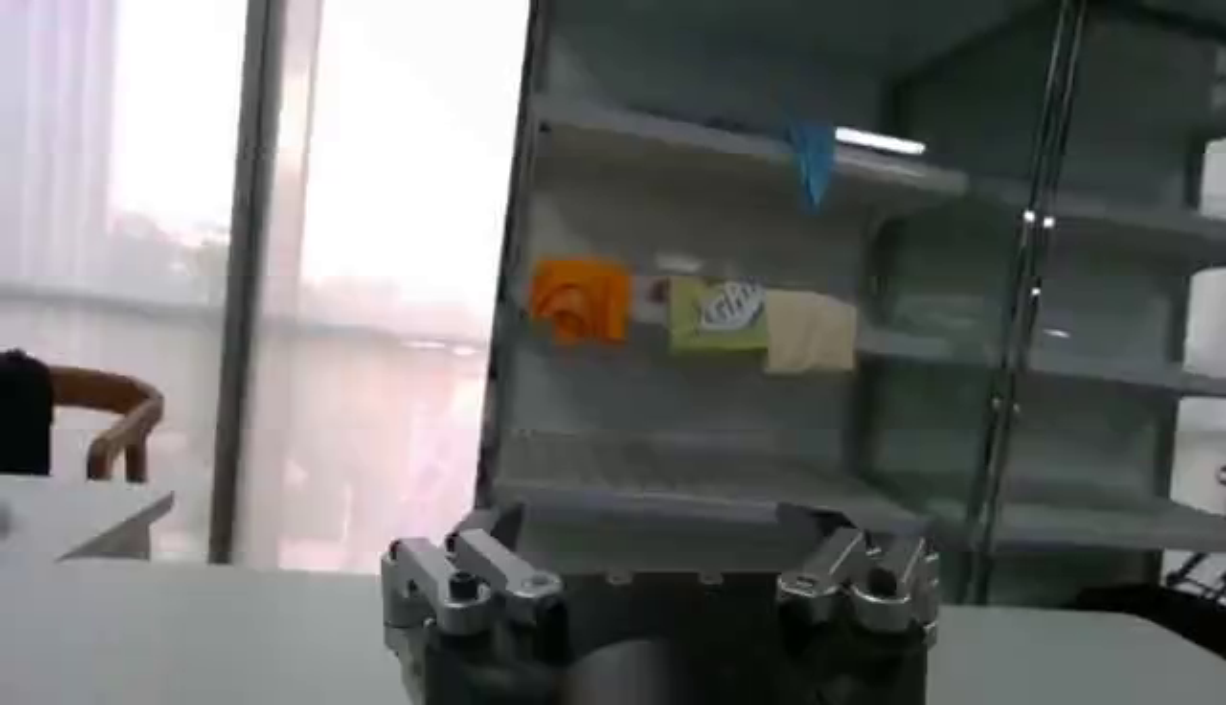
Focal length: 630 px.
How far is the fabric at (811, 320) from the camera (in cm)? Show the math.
Actual size ≈ 15.3 cm
Endpoints: (811, 292), (811, 370)
Size in the image = 370 - 292 = 78 px
Depth = focal length * actual size / size in the image = 630 * 15.3 / 78 = 123.6 cm
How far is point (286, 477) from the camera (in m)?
1.704
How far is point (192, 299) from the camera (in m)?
1.653
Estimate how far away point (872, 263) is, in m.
1.617
